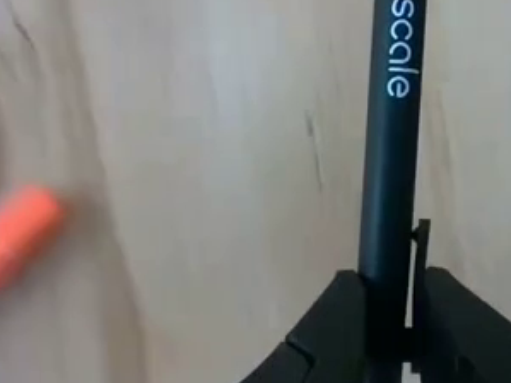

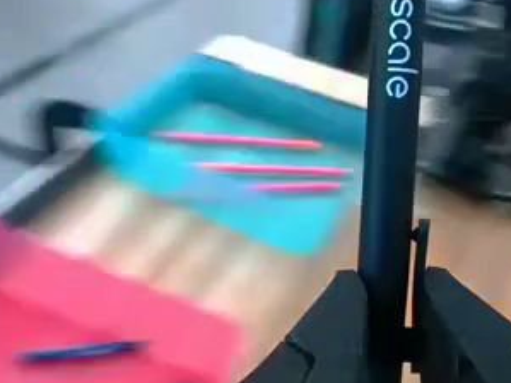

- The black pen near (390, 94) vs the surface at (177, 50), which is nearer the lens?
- the black pen near (390, 94)
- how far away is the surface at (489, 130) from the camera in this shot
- 596 millimetres
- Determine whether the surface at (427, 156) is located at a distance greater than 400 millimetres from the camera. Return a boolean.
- true
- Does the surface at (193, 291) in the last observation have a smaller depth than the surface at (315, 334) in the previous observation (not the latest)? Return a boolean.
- false
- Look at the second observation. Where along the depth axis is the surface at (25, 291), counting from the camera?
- 490 millimetres
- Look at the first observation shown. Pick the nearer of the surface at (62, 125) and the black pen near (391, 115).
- the black pen near (391, 115)
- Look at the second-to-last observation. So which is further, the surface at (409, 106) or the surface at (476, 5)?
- the surface at (476, 5)
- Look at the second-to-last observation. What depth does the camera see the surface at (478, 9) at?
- 133 millimetres
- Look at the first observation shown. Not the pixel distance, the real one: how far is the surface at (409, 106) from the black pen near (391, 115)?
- 3 millimetres
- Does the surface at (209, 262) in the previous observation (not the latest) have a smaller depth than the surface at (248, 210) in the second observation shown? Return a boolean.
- true
